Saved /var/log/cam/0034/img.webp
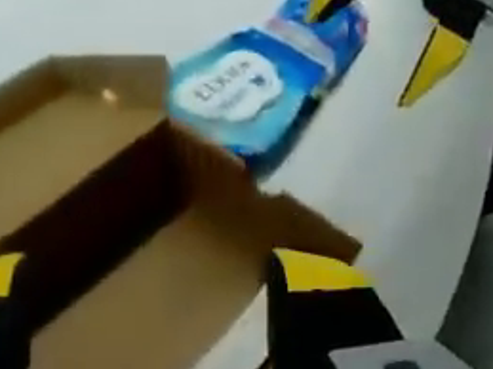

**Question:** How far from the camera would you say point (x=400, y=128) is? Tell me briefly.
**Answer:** Depth: 425 mm.

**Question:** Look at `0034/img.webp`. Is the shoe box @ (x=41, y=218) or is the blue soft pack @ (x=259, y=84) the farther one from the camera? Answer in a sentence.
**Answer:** That would be the blue soft pack.

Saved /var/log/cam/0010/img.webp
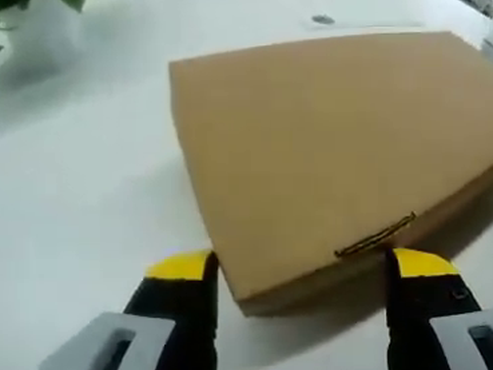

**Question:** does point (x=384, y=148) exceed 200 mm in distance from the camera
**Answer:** No.

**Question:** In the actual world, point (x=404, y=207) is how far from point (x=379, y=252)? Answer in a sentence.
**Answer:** My estimate is 22 mm.

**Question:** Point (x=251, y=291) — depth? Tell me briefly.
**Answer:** Maybe 91 mm.

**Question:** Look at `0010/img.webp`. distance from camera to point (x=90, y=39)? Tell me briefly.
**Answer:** Looks like 401 mm.

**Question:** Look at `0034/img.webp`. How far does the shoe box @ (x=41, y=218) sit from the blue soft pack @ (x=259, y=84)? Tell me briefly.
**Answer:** Looks like 233 mm.

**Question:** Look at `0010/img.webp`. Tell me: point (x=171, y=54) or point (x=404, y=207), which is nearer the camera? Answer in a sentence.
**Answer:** It looks like point (x=404, y=207) is nearer.

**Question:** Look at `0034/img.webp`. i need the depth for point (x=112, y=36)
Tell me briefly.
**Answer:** 423 mm or so.

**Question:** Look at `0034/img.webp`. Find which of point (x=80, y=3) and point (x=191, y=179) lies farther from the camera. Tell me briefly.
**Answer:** Farther: point (x=80, y=3)

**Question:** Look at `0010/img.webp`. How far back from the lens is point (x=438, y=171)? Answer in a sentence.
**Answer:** It's 111 mm away.

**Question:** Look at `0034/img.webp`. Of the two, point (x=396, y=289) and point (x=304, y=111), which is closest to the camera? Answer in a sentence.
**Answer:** Point (x=396, y=289) is in front.

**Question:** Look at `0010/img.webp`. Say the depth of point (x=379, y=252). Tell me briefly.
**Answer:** 108 mm.

